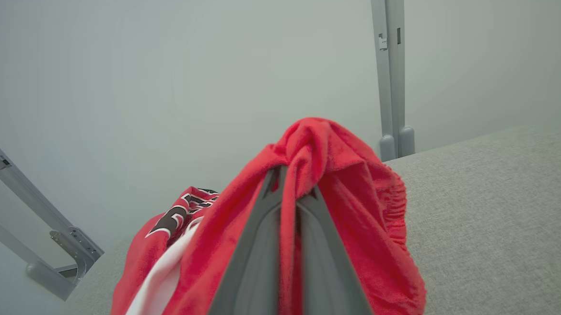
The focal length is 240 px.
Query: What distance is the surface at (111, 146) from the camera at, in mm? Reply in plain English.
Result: The surface at (111, 146) has a depth from the camera of 419 millimeters.
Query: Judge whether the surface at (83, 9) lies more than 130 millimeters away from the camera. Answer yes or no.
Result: Yes
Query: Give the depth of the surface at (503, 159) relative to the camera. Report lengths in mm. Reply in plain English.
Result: Relative to the camera, the surface at (503, 159) sits at a depth of 244 millimeters.
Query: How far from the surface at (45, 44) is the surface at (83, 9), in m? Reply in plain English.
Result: The surface at (83, 9) and the surface at (45, 44) are 0.078 meters apart.
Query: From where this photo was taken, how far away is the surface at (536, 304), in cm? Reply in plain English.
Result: From the lens, the surface at (536, 304) is about 14.3 centimeters away.
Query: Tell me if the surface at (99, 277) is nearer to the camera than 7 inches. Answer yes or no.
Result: No
